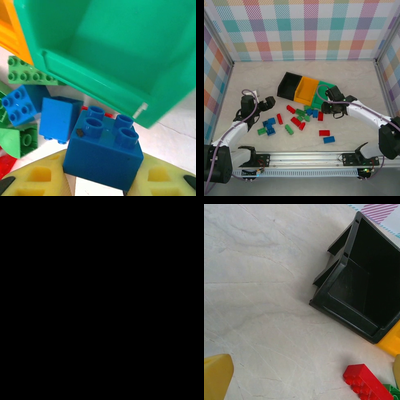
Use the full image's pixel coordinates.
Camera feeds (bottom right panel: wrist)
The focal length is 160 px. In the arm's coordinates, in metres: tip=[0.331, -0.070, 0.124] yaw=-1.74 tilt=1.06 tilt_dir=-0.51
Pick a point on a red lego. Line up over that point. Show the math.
Red lego: at (367, 381)
Going straight down, the gripper lands at: (262, 376)
Gap right in the picture ~ 0.124 m
Gap up in the picture ~ -0.004 m
Picture right, in the arm's axes = (cos(yaw), sin(yaw)) = (cos(-1.74), sin(-1.74)) = (-0.168, -0.986)
Picture up, in the arm's axes = (-sin(yaw), cos(yaw)) = (0.986, -0.168)
Move = gap right * picture right + gap up * picture up = 0.124 * (-0.168, -0.986) + (-0.004) * (0.986, -0.168) = (-0.025, -0.122) m
Goal = tip + move = (0.331, -0.070) + (-0.025, -0.122) = (0.306, -0.192) m
Distance to move = sqrt((-0.025)**2 + (-0.122)**2) = 0.125 m
Already lined up (within 0.02 m)? 0.125 >= 0.02, so no
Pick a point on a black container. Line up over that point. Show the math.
Black container: at (347, 314)
Going straight down, the gripper lands at: (262, 376)
Gap right in the picture ~ 0.092 m
Gap up in the picture ~ 0.078 m
Picture right, in the arm's axes = (cos(yaw), sin(yaw)) = (cos(-1.74), sin(-1.74)) = (-0.168, -0.986)
Picture up, in the arm's axes = (-sin(yaw), cos(yaw)) = (0.986, -0.168)
Move = gap right * picture right + gap up * picture up = 0.092 * (-0.168, -0.986) + 0.078 * (0.986, -0.168) = (0.061, -0.104) m
Goal = tip + move = (0.331, -0.070) + (0.061, -0.104) = (0.392, -0.174) m
Distance to move = sqrt(0.061**2 + (-0.104)**2) = 0.121 m
Already lined up (within 0.02 m)? 0.121 >= 0.02, so no
